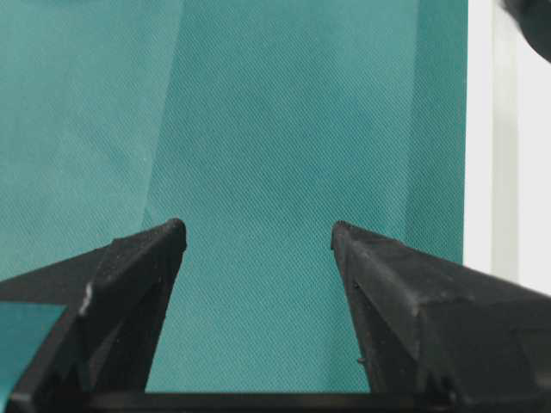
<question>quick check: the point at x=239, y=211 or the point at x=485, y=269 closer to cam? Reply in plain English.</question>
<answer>The point at x=485, y=269 is closer to the camera.</answer>
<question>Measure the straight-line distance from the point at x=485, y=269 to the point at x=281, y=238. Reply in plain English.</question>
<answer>It's about 8.7 centimeters.</answer>
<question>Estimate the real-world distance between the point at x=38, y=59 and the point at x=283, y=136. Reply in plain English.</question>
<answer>12.1 centimeters or so.</answer>
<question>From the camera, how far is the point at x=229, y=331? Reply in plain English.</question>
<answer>Somewhere near 24.2 centimeters.</answer>
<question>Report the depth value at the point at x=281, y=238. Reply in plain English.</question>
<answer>25.3 centimeters, roughly.</answer>
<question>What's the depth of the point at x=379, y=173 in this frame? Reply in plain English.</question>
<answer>I'd estimate 26.2 centimeters.</answer>
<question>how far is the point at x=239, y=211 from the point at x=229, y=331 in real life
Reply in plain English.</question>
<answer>Just about 5.4 centimeters.</answer>
